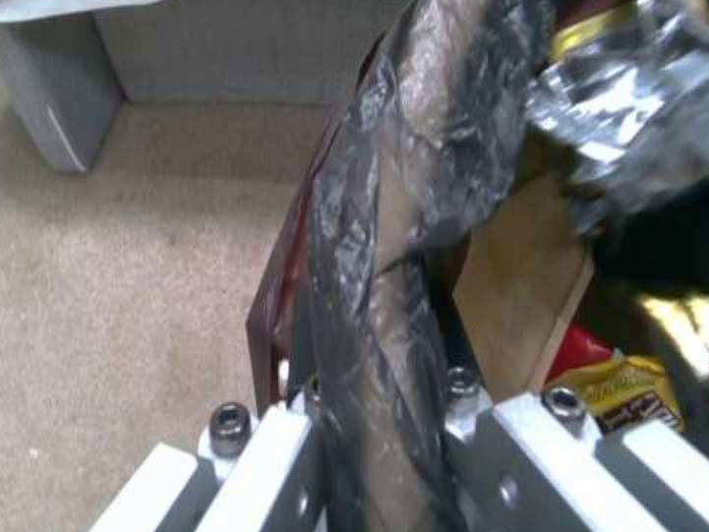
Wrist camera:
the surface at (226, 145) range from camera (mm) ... 609
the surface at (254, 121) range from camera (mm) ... 623
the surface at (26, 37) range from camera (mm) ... 472
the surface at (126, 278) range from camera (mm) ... 524
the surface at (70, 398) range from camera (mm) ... 465
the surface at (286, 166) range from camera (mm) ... 596
